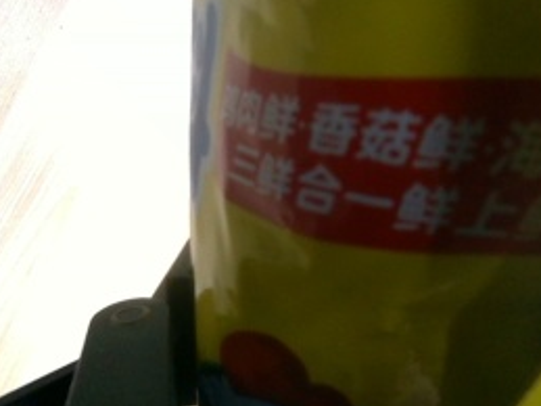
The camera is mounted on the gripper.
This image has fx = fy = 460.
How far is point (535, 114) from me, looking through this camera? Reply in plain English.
Roughly 45 mm.

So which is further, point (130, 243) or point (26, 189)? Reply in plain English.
Point (130, 243) is the farther one.

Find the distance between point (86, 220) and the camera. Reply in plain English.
Close to 318 mm.

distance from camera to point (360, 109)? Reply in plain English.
Maybe 49 mm.

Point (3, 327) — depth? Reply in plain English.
About 293 mm from the camera.

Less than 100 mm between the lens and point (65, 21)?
no

